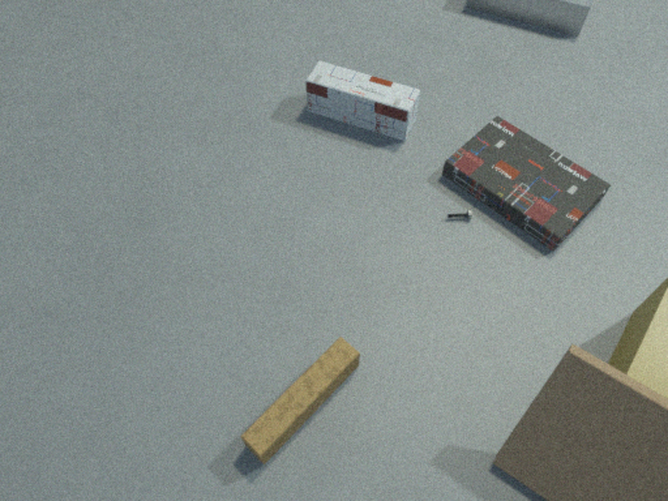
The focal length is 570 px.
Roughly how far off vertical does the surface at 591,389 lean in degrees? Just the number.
36
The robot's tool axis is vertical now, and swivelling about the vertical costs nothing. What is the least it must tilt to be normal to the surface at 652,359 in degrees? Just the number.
0
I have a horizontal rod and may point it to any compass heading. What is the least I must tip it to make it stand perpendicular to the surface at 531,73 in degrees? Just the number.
90
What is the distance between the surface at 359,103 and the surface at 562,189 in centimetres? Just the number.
16.7
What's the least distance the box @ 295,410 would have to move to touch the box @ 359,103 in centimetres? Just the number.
18.7
